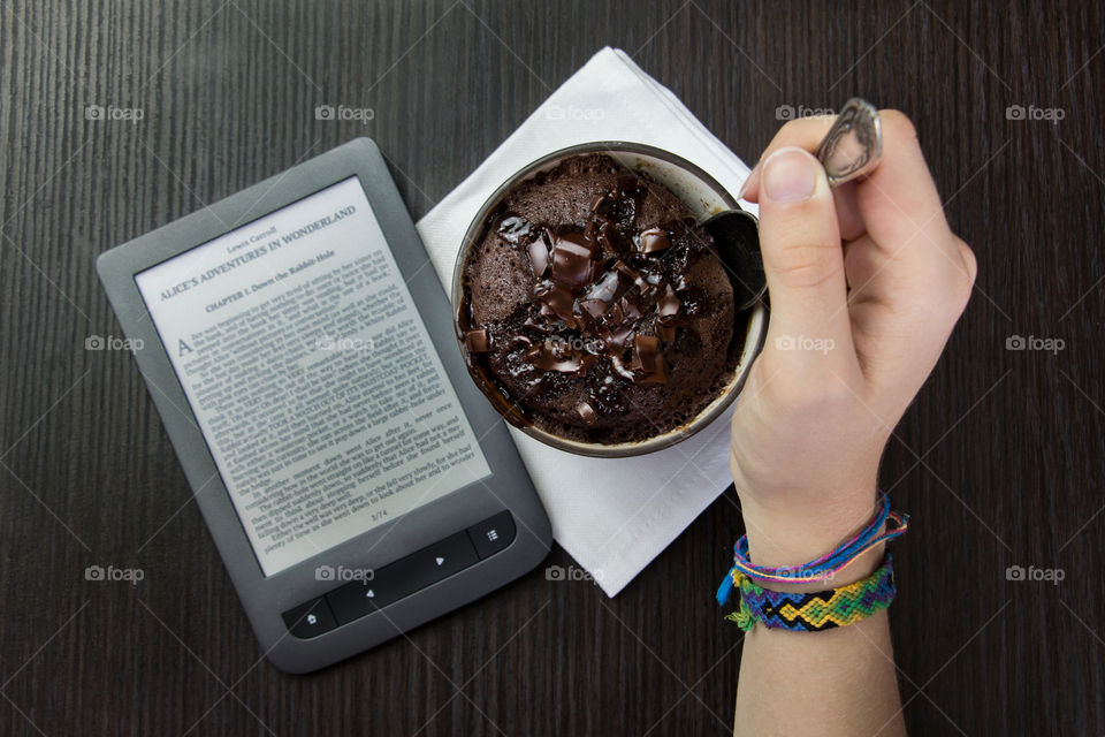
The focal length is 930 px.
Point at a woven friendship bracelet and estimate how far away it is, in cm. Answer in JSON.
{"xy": [821, 563], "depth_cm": 30.9}
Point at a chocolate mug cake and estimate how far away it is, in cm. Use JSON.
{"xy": [597, 305], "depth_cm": 29.0}
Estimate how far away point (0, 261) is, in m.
0.378
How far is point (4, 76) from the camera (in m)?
0.380
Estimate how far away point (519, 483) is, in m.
0.365
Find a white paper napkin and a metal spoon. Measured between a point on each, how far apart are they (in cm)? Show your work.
White paper napkin: at (565, 480), depth ≈ 36.5 cm
Metal spoon: at (840, 168), depth ≈ 26.8 cm
Gap in the image plane ≈ 12.8 cm
Depth gap = 36.5 − 26.8 = 9.7 cm
Total distance = √(gap in the image plane² + depth gap²) = √(12.8² + 9.7²) = 16.1 cm
